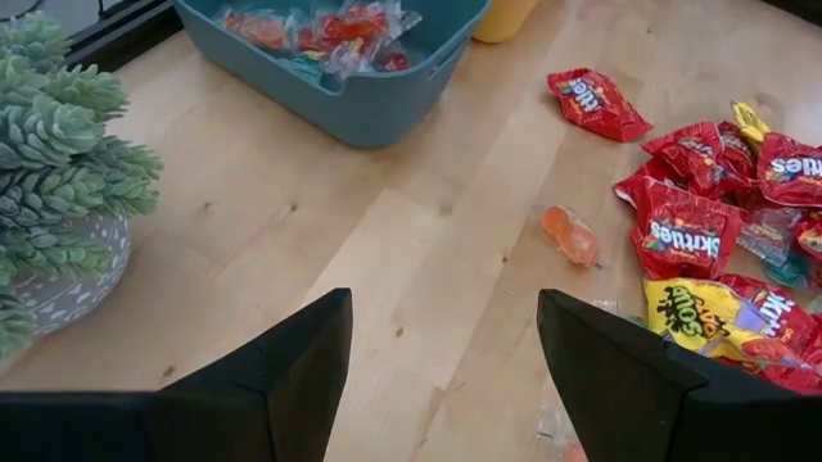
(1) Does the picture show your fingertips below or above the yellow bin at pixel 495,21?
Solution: below
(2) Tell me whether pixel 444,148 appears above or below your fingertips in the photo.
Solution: above
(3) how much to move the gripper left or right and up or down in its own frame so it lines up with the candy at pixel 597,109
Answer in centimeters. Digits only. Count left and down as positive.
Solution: (-13.9, -3.6)
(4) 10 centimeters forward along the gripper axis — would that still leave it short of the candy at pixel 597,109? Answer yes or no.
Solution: yes
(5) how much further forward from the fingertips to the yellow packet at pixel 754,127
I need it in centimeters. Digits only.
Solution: 25.0
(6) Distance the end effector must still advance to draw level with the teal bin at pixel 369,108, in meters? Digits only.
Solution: 0.160
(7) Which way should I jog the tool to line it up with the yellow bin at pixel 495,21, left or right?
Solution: right
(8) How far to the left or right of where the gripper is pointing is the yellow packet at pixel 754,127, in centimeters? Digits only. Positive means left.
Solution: -26.6
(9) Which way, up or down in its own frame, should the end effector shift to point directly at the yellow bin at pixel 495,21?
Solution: up
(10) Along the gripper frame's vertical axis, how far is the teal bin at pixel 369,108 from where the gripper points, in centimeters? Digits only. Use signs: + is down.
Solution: -4.2
